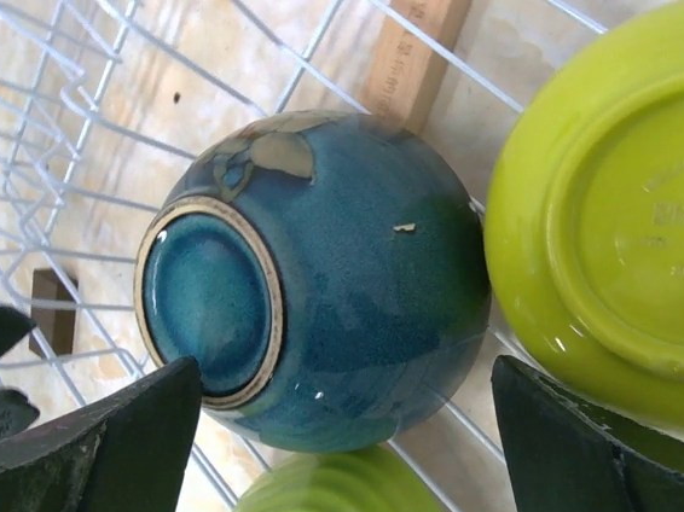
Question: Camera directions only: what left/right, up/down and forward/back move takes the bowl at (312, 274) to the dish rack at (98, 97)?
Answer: 14.5 centimeters left / 11.3 centimeters up / 17.9 centimeters forward.

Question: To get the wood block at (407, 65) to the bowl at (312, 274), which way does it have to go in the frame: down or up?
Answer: Down.

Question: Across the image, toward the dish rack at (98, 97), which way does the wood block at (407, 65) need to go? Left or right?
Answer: Left.

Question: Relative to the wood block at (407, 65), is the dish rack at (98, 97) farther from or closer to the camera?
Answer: Farther.

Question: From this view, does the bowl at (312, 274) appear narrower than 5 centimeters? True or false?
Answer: False.

